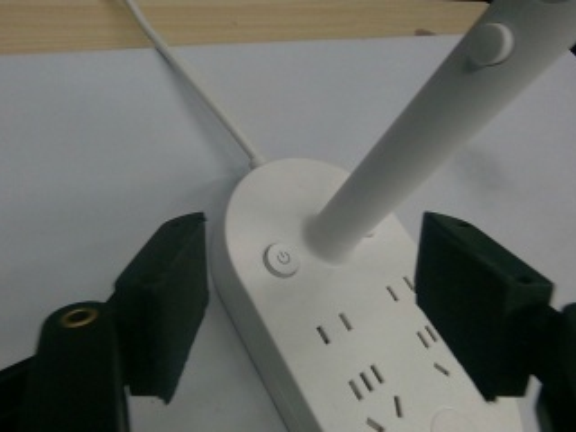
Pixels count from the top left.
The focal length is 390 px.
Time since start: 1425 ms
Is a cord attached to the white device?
Yes, it is.
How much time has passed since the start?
1425 ms
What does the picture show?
A white power strip with a round upright post and a cord sits on a pale surface between two dark gripper fingers.
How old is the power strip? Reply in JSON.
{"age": null, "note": "can't tell from the photo"}
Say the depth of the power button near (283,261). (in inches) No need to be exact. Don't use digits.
seven inches
